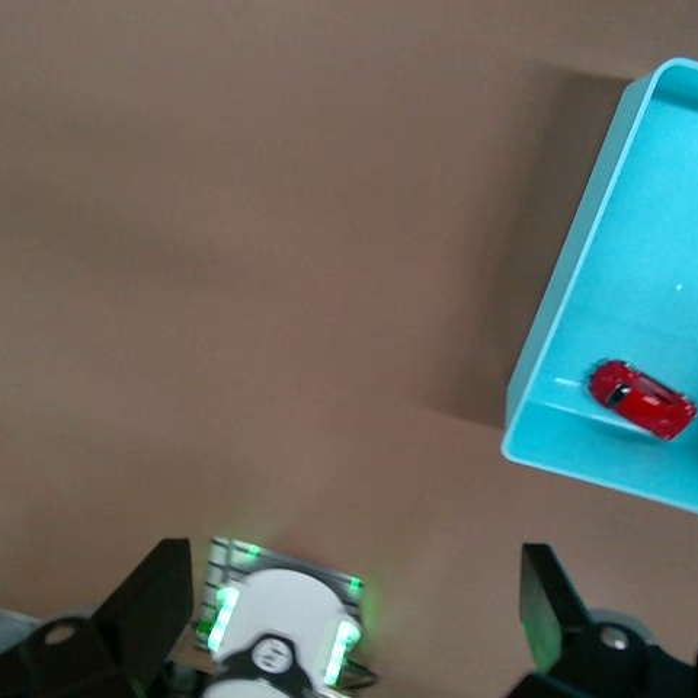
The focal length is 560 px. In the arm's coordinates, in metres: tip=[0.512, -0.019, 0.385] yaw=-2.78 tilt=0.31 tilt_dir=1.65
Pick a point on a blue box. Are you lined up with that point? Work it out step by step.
Blue box: pixel (564, 300)
Spot straight below the gripper: (415, 258)
Gap right in the image ≈ 0.108 m
Gap up in the image ≈ -0.005 m
Image right, in the arm's axes = (cos(yaw), sin(yaw)) = (cos(-2.78), sin(-2.78)) = (-0.935, -0.354)
Image up, in the arm's axes = (-sin(yaw), cos(yaw)) = (0.354, -0.935)
Move = gap right · image right + gap up · image up = 0.108 · (-0.935, -0.354) + (-0.005) · (0.354, -0.935) = (-0.103, -0.034) m
New position = tip + move = (0.512, -0.019) + (-0.103, -0.034) = (0.409, -0.053) m
Length of the move = √((-0.103)² + (-0.034)²) = 0.108 m
Lined up (within 0.02 m)? 0.108 ≥ 0.02, so no
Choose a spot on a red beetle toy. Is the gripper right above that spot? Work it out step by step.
Red beetle toy: pixel (642, 400)
Spot straight below the gripper: (415, 258)
Gap right in the image ≈ 0.201 m
Gap up in the image ≈ -0.121 m
Image right, in the arm's axes = (cos(yaw), sin(yaw)) = (cos(-2.78), sin(-2.78)) = (-0.935, -0.354)
Image up, in the arm's axes = (-sin(yaw), cos(yaw)) = (0.354, -0.935)
Move = gap right · image right + gap up · image up = 0.201 · (-0.935, -0.354) + (-0.121) · (0.354, -0.935) = (-0.231, 0.042) m
New position = tip + move = (0.512, -0.019) + (-0.231, 0.042) = (0.281, 0.023) m
Length of the move = √((-0.231)² + 0.042²) = 0.235 m
Lined up (within 0.02 m)? 0.235 ≥ 0.02, so no
